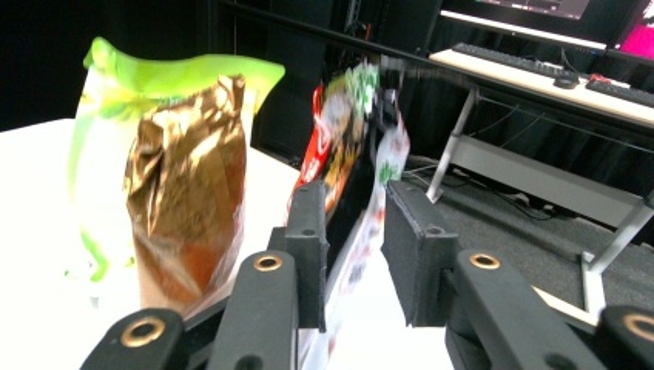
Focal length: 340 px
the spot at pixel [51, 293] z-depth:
0.26 meters
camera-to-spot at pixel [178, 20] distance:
1.25 meters
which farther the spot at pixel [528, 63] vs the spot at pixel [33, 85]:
The spot at pixel [528, 63]
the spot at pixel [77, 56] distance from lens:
1.07 meters
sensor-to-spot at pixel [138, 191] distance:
0.14 meters
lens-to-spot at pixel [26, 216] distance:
0.32 meters
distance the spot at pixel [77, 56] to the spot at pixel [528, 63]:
1.54 meters
